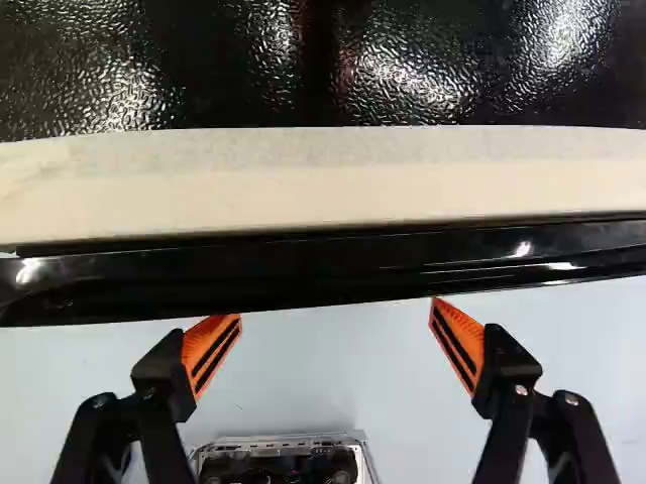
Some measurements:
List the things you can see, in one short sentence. I can see a textured black surface, a cream strip, a glossy black bar, two orange-tipped gripper fingers, and part of a dark object with a silvery rim on a pale surface.
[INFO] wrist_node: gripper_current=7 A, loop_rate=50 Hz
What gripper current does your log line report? 7 A
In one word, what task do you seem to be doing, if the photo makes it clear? Unclear
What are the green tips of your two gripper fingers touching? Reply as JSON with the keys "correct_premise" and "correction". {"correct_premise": false, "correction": "The tips of the gripper fingers are orange with black stripes, not green."}
Judging by depth only, is the cream strip located at <323, 176> nearer to the viewer than the spot at <253, 376>? Reply YES or NO. YES
Of the two, the spot at <506, 173> and the spot at <413, 319>, which one is farther back? the spot at <413, 319>
